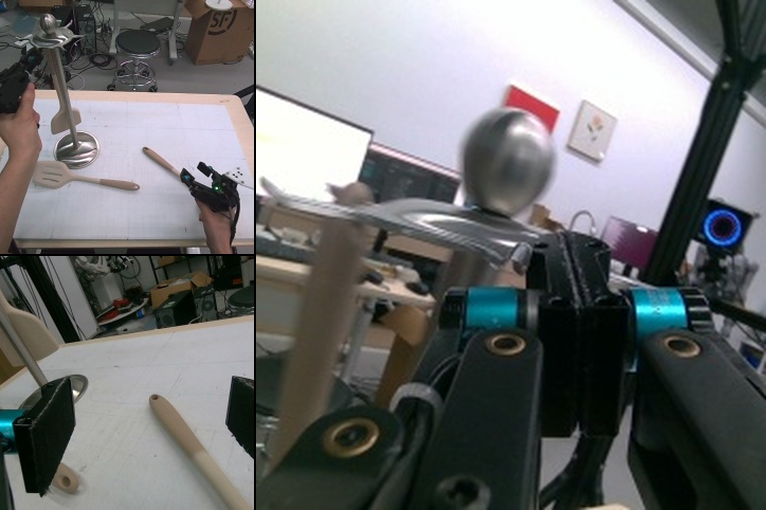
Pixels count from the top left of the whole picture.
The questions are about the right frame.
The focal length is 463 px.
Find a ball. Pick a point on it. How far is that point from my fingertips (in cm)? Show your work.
Where the fingertips would meet: pixel (559, 285), depth ≈ 11.4 cm
Ball: pixel (507, 160), depth ≈ 14.6 cm
Ahead = object depth - fingertip depth = 14.6 - 11.4 = 3.2 cm
Right of the fingertips ≈ -1.3 cm
Down from the fingertips ≈ -3.7 cm
Straight-line distance = √(ahead² + right² + down²) = √(3.2² + (-1.3)² + (-3.7)²) = 5.1 cm
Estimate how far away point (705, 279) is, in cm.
131.9
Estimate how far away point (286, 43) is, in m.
2.539
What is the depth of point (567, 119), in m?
3.442
